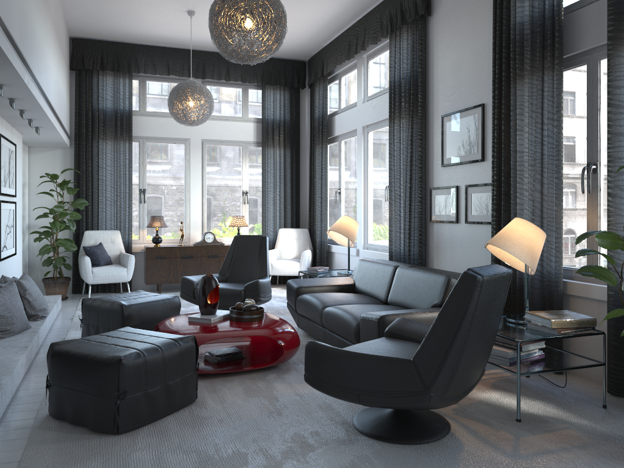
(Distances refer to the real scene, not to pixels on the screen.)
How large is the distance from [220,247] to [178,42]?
2.77 m

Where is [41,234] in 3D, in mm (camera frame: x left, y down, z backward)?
(3219, 261, -6417)

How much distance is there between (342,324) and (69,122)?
4.96 metres

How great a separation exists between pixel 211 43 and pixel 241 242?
309 centimetres

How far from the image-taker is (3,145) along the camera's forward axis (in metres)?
4.71

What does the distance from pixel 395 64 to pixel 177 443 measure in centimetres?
426

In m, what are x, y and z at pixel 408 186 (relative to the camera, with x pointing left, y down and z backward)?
(-0.94, -0.25, -5.25)

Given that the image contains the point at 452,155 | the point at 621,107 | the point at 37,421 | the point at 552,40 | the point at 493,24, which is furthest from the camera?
the point at 452,155

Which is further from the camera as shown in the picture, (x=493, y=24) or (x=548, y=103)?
(x=493, y=24)

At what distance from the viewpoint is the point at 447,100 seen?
4829mm

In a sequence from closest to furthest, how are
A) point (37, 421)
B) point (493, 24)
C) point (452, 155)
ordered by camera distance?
point (37, 421) → point (493, 24) → point (452, 155)

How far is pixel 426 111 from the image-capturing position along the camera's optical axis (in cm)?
515

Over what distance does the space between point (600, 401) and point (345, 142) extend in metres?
4.69

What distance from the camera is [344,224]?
5493 mm

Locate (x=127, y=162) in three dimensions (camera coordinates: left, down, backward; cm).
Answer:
(246, -66, -717)

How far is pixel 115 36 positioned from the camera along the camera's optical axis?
22.7ft

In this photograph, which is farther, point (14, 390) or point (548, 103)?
point (548, 103)

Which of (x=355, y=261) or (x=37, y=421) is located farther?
(x=355, y=261)

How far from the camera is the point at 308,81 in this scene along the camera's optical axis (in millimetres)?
8154

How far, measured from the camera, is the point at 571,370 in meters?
3.52

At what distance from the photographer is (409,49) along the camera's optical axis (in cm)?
528

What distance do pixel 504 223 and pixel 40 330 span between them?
363 cm

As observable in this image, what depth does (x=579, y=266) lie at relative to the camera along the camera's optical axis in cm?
354
